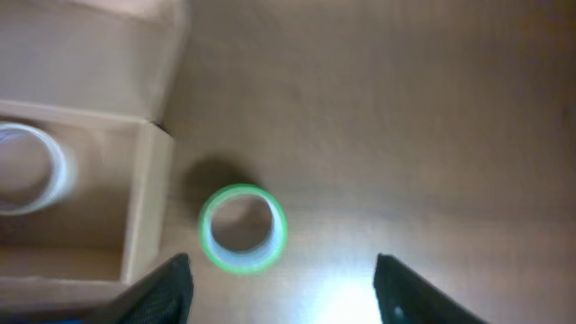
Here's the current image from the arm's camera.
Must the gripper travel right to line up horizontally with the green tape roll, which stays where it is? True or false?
False.
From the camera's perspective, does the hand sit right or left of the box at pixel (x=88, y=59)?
right
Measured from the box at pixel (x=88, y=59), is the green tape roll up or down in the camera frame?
down
